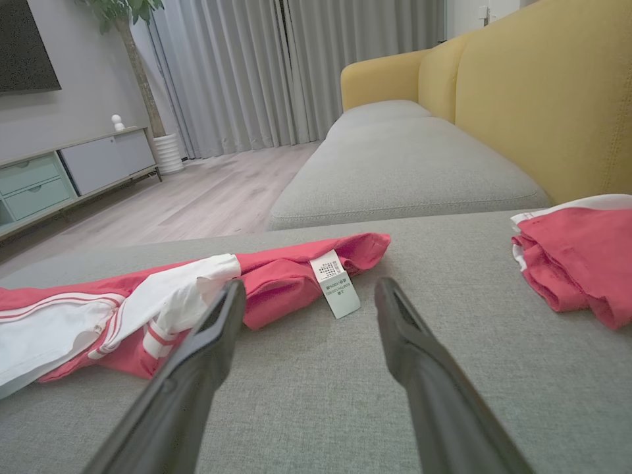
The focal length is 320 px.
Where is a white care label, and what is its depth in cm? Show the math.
Position in the image: (333, 278)
Opposite edges: (322, 256), (350, 313)
Size in the image = sqrt((350 - 322)^2 + (313 - 256)^2) = 64 px
Real size: about 5.6 cm
Distance = focal length * real size / size in the image = 320 * 5.6 / 64 = 28.0 cm
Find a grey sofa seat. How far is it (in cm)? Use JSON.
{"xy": [605, 397], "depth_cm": 17.6}
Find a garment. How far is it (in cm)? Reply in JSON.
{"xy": [625, 262], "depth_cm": 22.5}
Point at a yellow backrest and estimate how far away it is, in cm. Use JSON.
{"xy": [590, 89], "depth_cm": 49.8}
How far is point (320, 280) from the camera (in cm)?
27.2
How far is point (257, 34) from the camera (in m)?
3.256
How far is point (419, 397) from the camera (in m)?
0.073
